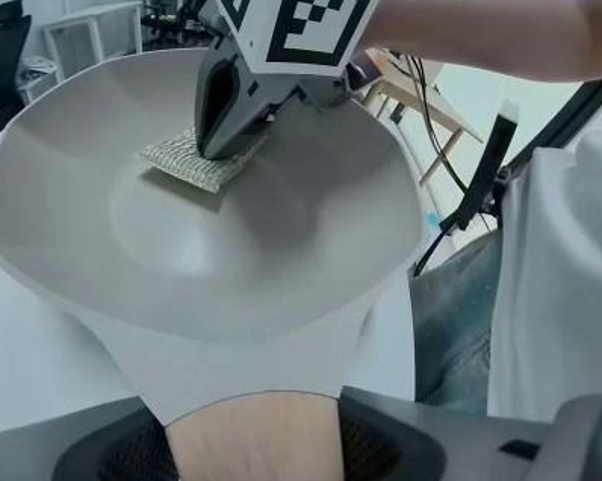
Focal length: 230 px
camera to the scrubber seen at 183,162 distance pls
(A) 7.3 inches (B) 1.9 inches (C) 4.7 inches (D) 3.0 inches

(A)

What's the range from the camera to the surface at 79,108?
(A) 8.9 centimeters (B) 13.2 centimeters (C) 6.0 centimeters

(B)

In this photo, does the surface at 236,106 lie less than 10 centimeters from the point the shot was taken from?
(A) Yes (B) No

(B)

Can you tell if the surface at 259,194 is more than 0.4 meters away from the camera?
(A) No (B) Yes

(A)

